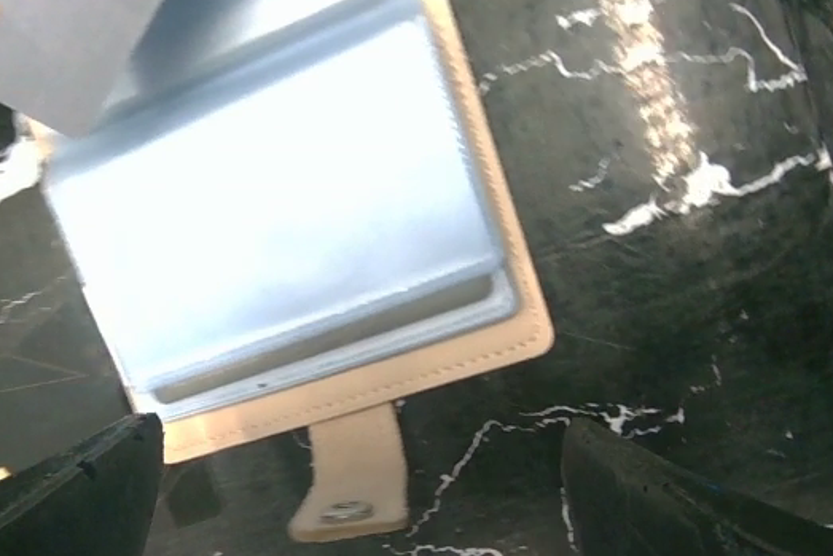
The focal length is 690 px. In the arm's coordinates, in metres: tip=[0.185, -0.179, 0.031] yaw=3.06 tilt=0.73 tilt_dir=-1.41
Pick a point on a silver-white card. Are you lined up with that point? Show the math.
Silver-white card: pixel (26, 43)
Spot straight below the gripper: (371, 417)
Offset right in the image ≈ -0.059 m
Offset up in the image ≈ 0.078 m
Image right, in the arm's axes = (cos(yaw), sin(yaw)) = (cos(3.06), sin(3.06)) = (-0.997, 0.082)
Image up, in the arm's axes = (-sin(yaw), cos(yaw)) = (-0.082, -0.997)
Move = offset right · image right + offset up · image up = -0.059 · (-0.997, 0.082) + 0.078 · (-0.082, -0.997) = (0.052, -0.083) m
New position = tip + move = (0.185, -0.179) + (0.052, -0.083) = (0.237, -0.262) m
Distance to move = √(0.052² + (-0.083)²) = 0.098 m
Lined up (within 0.02 m)? 0.098 ≥ 0.02, so no
